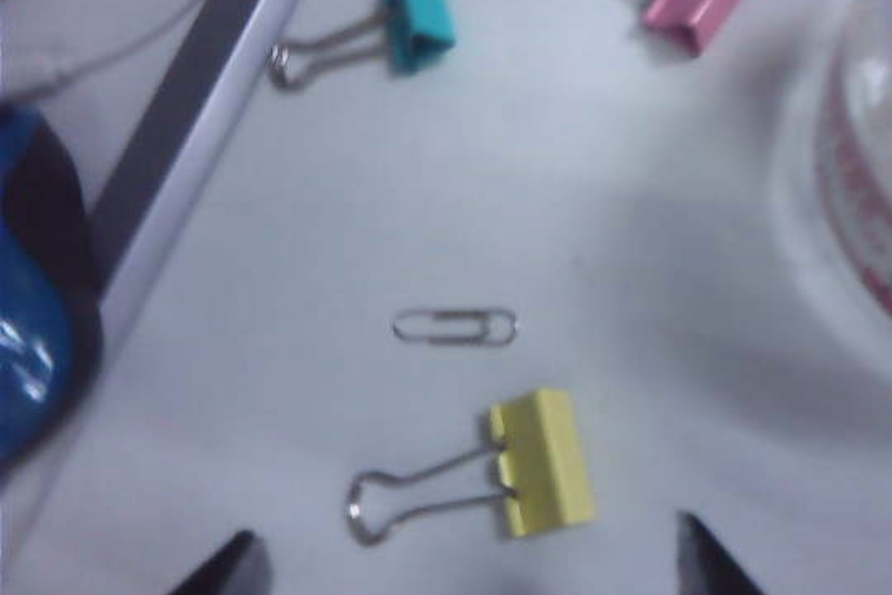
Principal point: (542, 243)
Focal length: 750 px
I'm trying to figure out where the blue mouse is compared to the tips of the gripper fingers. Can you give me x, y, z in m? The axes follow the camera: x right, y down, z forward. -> (-0.092, -0.030, 0.060)
